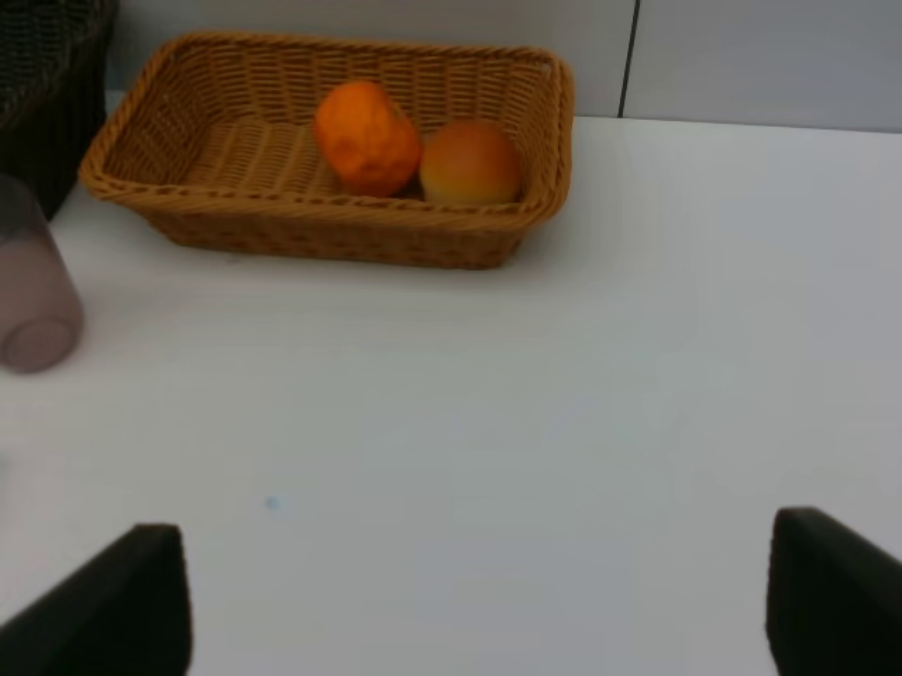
The side of the gripper that the orange located at (371, 144) is on is the left.
The z-distance from the camera to the orange located at (371, 144) is 53 centimetres.
